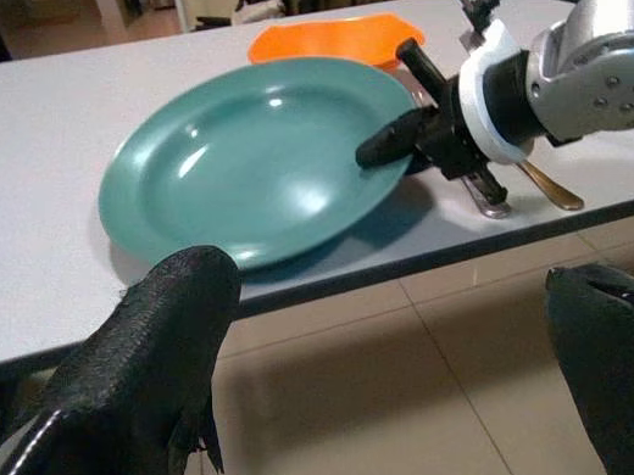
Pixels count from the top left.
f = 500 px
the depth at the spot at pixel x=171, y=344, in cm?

7.1cm.

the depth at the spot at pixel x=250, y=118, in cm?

41.1cm.

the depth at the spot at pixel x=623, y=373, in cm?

7.0cm.

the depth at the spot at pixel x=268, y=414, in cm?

97.1cm.

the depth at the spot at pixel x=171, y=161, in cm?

39.7cm.

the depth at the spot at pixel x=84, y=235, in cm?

38.0cm.

